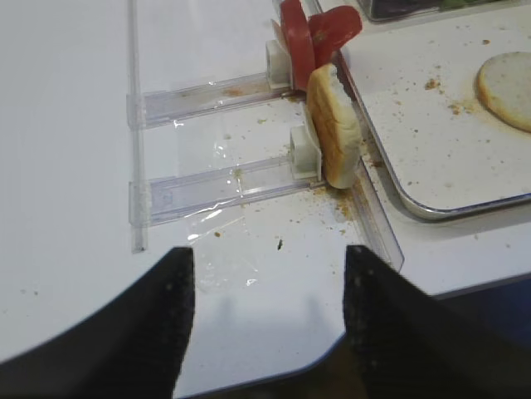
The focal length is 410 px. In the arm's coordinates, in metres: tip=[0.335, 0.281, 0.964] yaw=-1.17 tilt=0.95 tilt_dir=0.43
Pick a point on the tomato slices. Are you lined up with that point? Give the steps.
Tomato slices: pixel (310, 41)
Where the gripper would land if lowered straight down: (279, 366)
Error right in the picture ≈ 0.033 m
Error up in the picture ≈ 0.223 m
Picture right, in the arm's axes = (cos(yaw), sin(yaw)) = (cos(-1.17), sin(-1.17)) = (0.390, -0.921)
Picture up, in the arm's axes = (-sin(yaw), cos(yaw)) = (0.921, 0.390)
Move = error right × picture right + error up × picture up = 0.033 × (0.390, -0.921) + 0.223 × (0.921, 0.390) = (0.218, 0.057) m
Goal = tip + move = (0.335, 0.281) + (0.218, 0.057) = (0.553, 0.338) m
Length of the move = √(0.218² + 0.057²) = 0.225 m
Lined up (within 0.02 m)? 0.225 ≥ 0.02, so no
